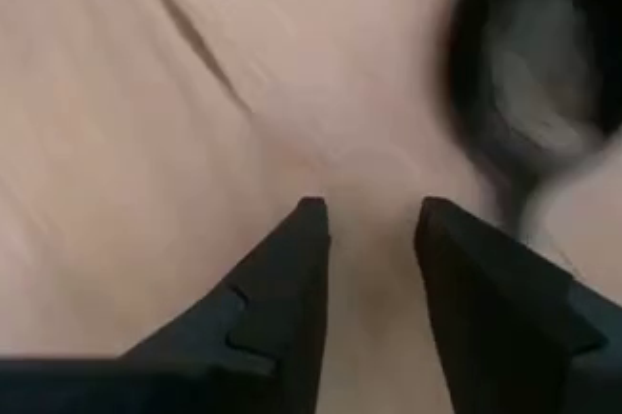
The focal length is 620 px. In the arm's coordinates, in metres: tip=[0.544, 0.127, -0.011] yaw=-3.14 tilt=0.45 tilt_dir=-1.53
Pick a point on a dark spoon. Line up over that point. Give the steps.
Dark spoon: pixel (556, 4)
Where the gripper would land: (386, 227)
Offset right in the picture ≈ 0.031 m
Offset up in the picture ≈ 0.040 m
Picture right, in the arm's axes = (cos(yaw), sin(yaw)) = (cos(-3.14), sin(-3.14)) = (-1.000, -0.002)
Picture up, in the arm's axes = (-sin(yaw), cos(yaw)) = (0.002, -1.000)
Move = offset right * picture right + offset up * picture up = 0.031 * (-1.000, -0.002) + 0.040 * (0.002, -1.000) = (-0.031, -0.040) m
Goal = tip + move = (0.544, 0.127) + (-0.031, -0.040) = (0.513, 0.087) m
Distance to move = sqrt((-0.031)^2 + (-0.040)^2) = 0.051 m
Lined up already (within 0.02 m)? 0.051 >= 0.02, so no
